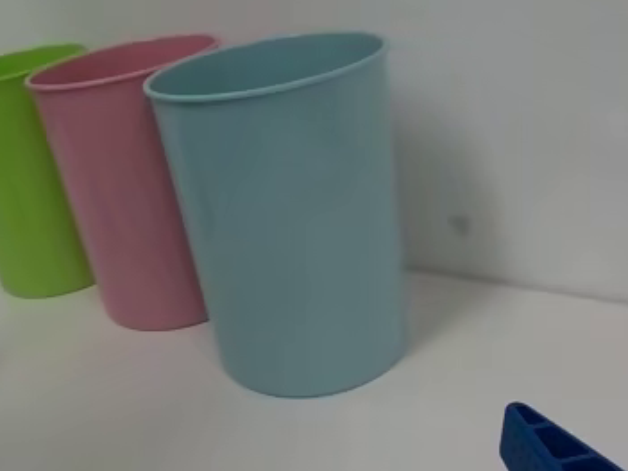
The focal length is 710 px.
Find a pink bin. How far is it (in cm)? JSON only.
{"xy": [127, 176], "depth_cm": 54.0}
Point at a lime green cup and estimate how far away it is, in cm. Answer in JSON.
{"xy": [8, 171], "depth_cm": 65.5}
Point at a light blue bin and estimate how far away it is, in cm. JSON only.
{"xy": [287, 206], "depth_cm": 42.7}
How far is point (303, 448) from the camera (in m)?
0.448
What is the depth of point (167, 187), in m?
0.542
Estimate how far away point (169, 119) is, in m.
0.435
